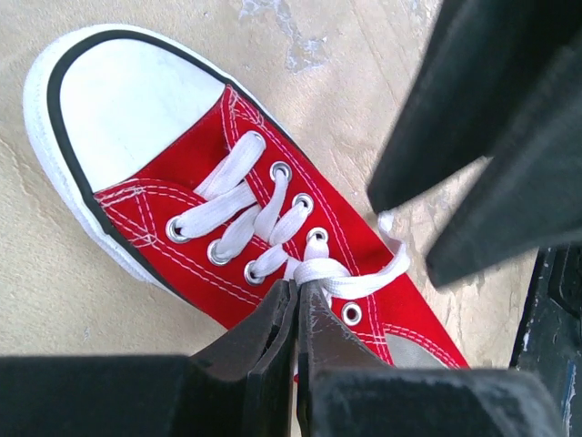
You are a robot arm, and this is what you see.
The spot at pixel (x=208, y=106) — depth?
Answer:
It's 151 millimetres away.
The spot at pixel (x=384, y=273) — depth?
Answer:
It's 160 millimetres away.
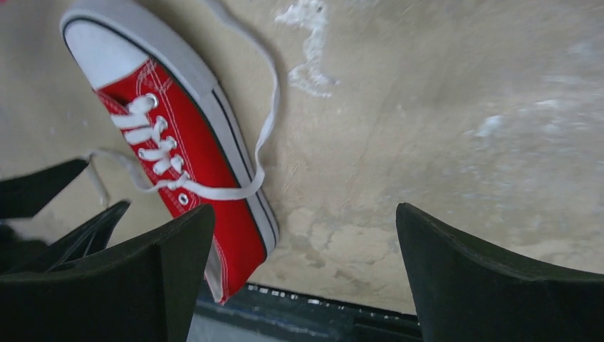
The spot at pixel (x=303, y=246) — depth?
Answer:
It's 308 millimetres away.
The spot at pixel (x=556, y=22) — depth?
Answer:
It's 140 millimetres away.
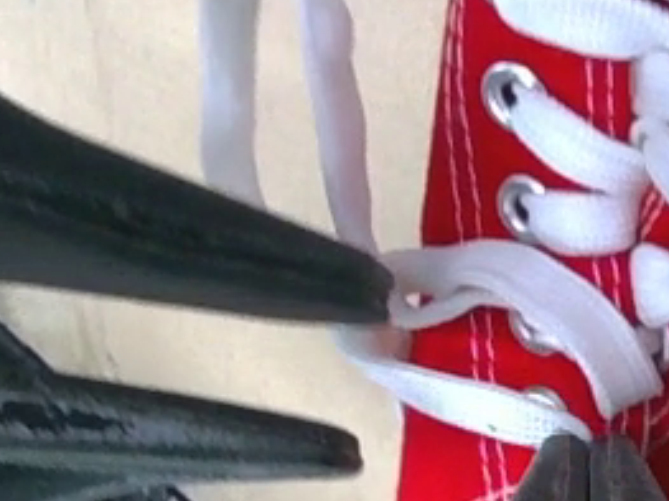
The spot at pixel (x=158, y=270) — depth?
Answer:
It's 132 millimetres away.
The spot at pixel (x=41, y=362) — depth?
Answer:
It's 522 millimetres away.
